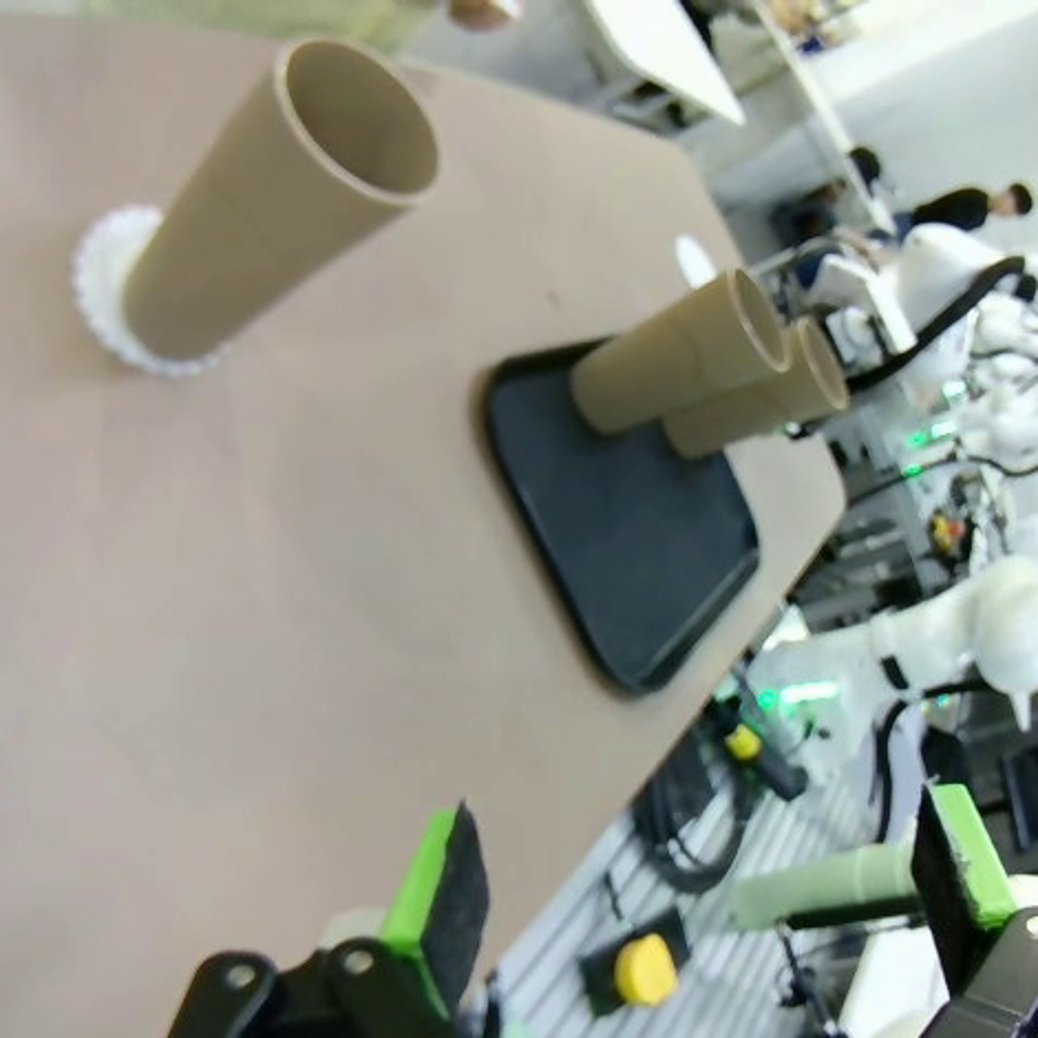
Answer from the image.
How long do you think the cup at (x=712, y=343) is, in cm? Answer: close to 17.0 centimetres
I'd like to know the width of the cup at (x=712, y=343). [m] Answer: Maybe 0.069 metres.
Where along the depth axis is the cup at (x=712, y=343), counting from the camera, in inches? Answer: I'd say 21.8 inches.
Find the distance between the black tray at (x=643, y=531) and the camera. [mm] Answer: It's about 659 millimetres away.
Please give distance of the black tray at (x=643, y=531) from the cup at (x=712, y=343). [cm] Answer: Close to 17.4 centimetres.
